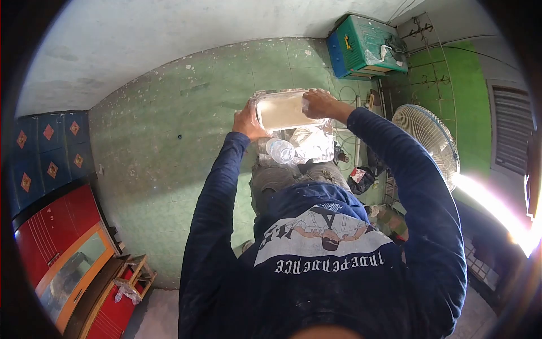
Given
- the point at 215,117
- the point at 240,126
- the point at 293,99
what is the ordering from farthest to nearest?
the point at 215,117
the point at 293,99
the point at 240,126

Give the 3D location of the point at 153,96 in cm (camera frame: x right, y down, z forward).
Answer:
(-104.3, -67.4, 111.9)

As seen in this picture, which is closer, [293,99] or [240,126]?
[240,126]

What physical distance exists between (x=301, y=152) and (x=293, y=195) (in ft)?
0.814

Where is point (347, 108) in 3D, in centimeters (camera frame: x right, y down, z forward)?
(17.4, -15.7, 36.4)

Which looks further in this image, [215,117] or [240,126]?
[215,117]

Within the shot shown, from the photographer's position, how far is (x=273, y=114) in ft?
2.028

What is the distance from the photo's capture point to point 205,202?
1.170 feet

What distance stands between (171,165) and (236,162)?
1.131m

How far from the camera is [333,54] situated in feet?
3.506

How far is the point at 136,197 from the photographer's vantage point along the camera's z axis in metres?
1.242

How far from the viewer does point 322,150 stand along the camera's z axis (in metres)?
0.645

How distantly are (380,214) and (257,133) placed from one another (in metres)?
1.682

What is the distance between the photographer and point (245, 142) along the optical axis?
17.71 inches

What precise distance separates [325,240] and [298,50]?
1.410 metres

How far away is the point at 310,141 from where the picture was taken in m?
0.595

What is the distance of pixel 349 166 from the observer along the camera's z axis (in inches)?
56.09

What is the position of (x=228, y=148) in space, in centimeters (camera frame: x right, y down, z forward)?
(-11.5, -6.6, 42.1)

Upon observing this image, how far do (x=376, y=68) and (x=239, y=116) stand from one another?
3.672ft

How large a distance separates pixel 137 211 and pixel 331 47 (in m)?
2.260

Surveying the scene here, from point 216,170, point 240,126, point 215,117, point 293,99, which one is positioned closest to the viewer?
point 216,170

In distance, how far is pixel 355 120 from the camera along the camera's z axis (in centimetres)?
33.1
